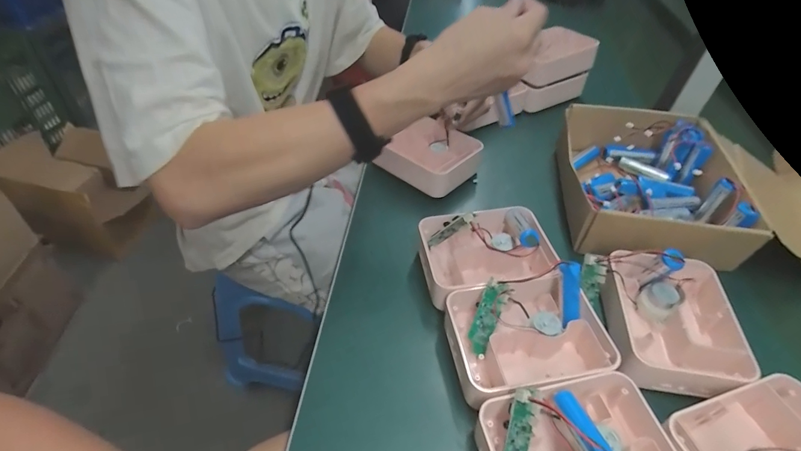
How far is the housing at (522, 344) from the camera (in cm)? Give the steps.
Edges: (452, 355), (596, 314)
Actual size ≈ 13.5 cm
Size in the image = √((596 − 452)² + (355 − 314)²) = 150 px
Focal length ≈ 430 px
Distance = focal length × actual size ÷ size in the image = 430 × 13.5 ÷ 150 = 38.7 cm
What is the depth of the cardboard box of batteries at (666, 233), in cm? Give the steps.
Edges: (562, 204), (772, 232)
Actual size ≈ 25.7 cm
Size in the image = √((772 − 562)² + (232 − 204)²) = 212 px
Distance = focal length × actual size ÷ size in the image = 430 × 25.7 ÷ 212 = 52.1 cm
